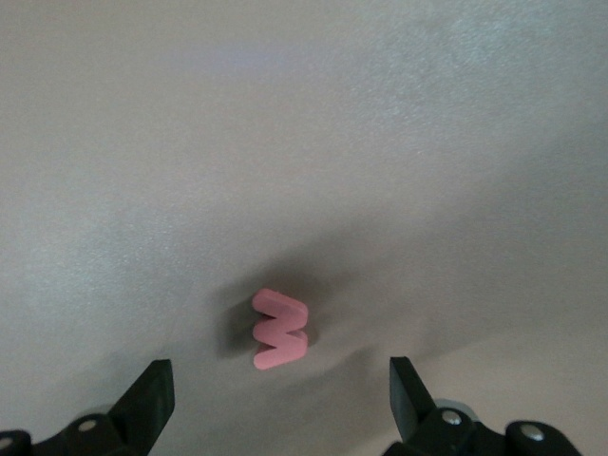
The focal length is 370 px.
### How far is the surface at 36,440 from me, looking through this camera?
about 7.5 inches

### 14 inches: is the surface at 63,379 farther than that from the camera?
no

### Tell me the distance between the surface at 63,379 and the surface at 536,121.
about 9.8 inches

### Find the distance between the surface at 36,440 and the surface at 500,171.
about 10.3 inches

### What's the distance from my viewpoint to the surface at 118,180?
about 6.4 inches

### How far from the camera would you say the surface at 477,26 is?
about 5.7 inches

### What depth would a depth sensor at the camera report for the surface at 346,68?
about 5.9 inches

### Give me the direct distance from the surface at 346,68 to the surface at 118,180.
about 4.3 inches

